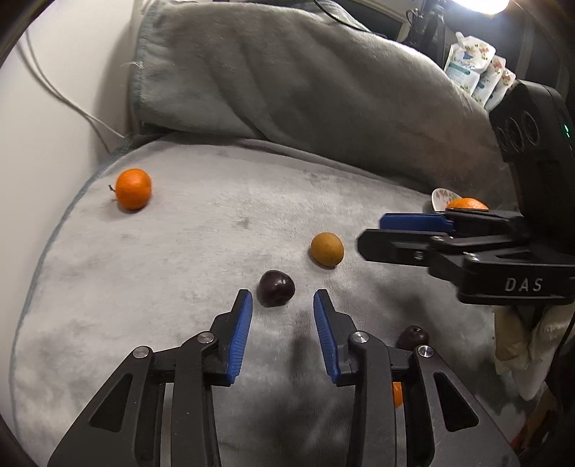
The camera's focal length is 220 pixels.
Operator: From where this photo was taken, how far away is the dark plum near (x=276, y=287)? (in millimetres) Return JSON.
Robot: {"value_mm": 135}
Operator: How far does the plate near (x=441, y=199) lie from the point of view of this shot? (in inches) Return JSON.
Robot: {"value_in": 10}
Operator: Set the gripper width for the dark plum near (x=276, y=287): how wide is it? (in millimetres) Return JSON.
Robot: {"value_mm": 25}
